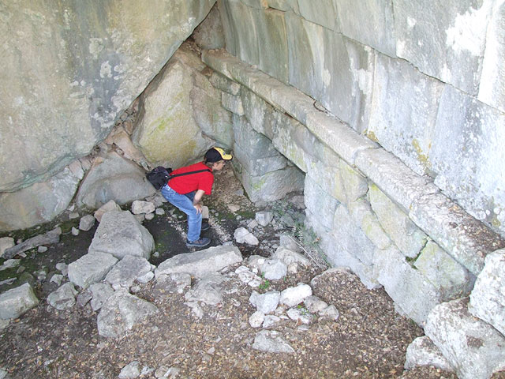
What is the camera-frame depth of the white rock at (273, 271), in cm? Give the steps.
Opposite edges: (259, 269), (287, 269)
Physical size across the view ≈ 21.6 cm
Size in pixels = 287 - 259 = 28 px
Focal length ≈ 470 px
Depth = focal length * physical size / size in pixels = 470 * 21.6 / 28 = 362.6 cm
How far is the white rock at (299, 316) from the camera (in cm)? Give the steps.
Opposite edges: (286, 311), (312, 319)
Physical size across the view ≈ 18.6 cm
Size in pixels = sqrt((312 - 286)^2 + (319 - 311)^2) = 27 px
Depth = focal length * physical size / size in pixels = 470 * 18.6 / 27 = 323.8 cm
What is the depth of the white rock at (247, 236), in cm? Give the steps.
Opposite edges: (233, 234), (258, 240)
Physical size across the view ≈ 25.7 cm
Size in pixels = sqrt((258 - 233)^2 + (240 - 234)^2) = 26 px
Depth = focal length * physical size / size in pixels = 470 * 25.7 / 26 = 464.6 cm
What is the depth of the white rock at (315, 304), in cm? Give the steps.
Opposite edges: (308, 296), (321, 311)
Physical size across the view ≈ 13.1 cm
Size in pixels = sqrt((321 - 308)^2 + (311 - 296)^2) = 20 px
Depth = focal length * physical size / size in pixels = 470 * 13.1 / 20 = 307.9 cm
